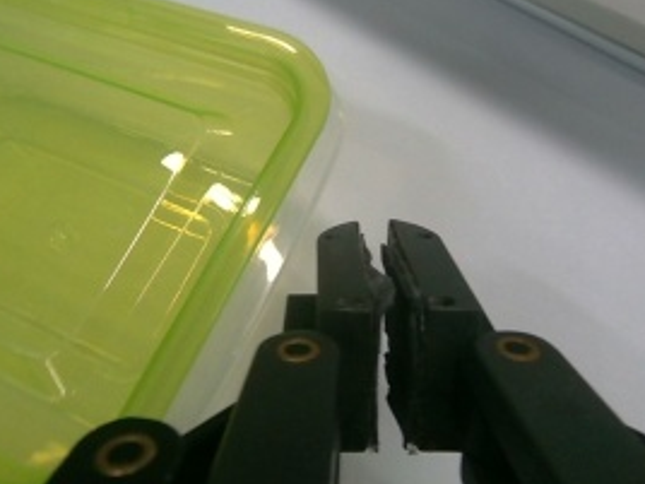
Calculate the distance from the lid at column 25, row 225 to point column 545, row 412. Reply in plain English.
Approximately 16.1 centimeters.
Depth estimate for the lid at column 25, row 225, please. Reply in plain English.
That's 16.5 centimeters.
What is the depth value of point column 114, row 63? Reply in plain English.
I'd estimate 19.3 centimeters.
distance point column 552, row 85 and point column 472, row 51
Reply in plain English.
approx 2.9 centimeters
